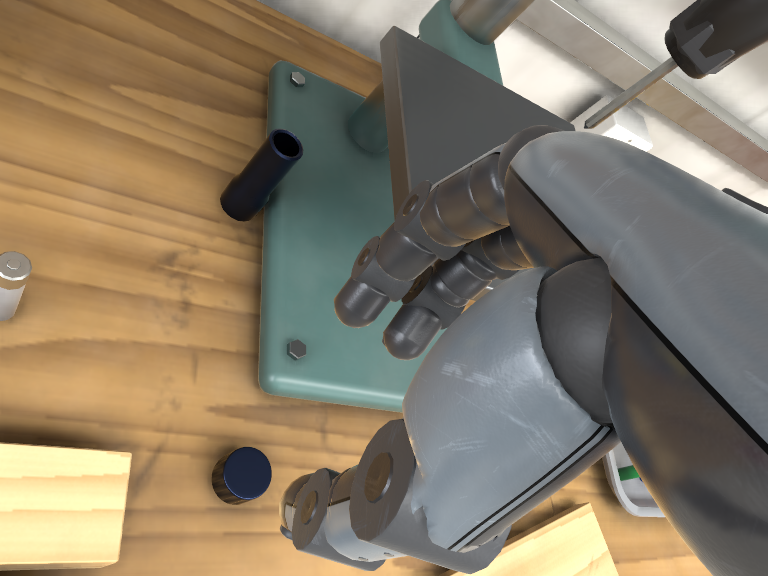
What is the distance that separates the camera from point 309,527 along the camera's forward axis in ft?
0.44

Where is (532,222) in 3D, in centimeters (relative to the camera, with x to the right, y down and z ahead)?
(2.7, -1.2, 10.8)

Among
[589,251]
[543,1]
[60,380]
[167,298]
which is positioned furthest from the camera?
[543,1]

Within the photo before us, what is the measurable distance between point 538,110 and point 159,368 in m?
0.35

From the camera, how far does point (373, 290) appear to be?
18.9cm

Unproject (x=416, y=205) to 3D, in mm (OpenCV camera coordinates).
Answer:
(9, -23, 171)

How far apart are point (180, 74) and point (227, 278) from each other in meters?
0.20

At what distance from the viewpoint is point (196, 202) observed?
1.643 ft

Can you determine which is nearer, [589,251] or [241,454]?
[589,251]

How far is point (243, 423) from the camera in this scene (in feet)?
1.46

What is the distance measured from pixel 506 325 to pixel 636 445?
24 millimetres

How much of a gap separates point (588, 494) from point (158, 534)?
1.444 ft

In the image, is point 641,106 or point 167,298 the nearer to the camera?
point 167,298

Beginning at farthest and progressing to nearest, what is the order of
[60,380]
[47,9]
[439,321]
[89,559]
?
[47,9], [60,380], [89,559], [439,321]

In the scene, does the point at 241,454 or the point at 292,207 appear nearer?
the point at 241,454

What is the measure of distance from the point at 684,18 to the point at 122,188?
0.39 m

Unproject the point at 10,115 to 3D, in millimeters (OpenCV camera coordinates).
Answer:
(-270, -125, 439)

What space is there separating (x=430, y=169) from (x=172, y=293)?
0.721ft

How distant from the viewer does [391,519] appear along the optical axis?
101 millimetres

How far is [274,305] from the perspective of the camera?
471mm

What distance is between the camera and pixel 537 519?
57.7 centimetres

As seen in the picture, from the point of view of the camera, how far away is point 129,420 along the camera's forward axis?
40.0 cm

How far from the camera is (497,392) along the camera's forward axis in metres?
0.09
